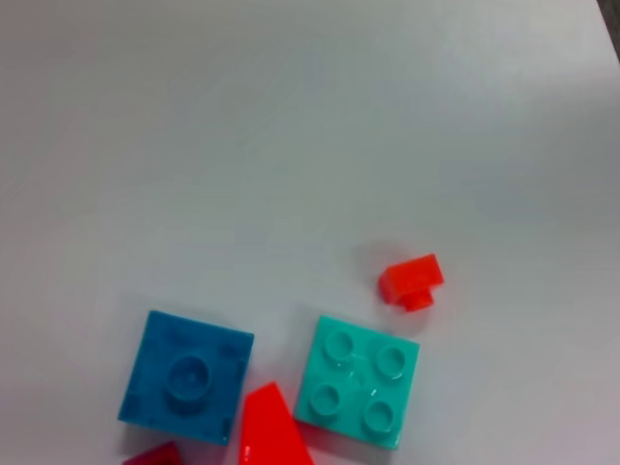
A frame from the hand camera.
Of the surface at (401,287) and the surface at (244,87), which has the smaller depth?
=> surface at (401,287)
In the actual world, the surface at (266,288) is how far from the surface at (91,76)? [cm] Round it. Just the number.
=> 9
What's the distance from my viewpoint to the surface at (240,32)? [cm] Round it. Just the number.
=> 23
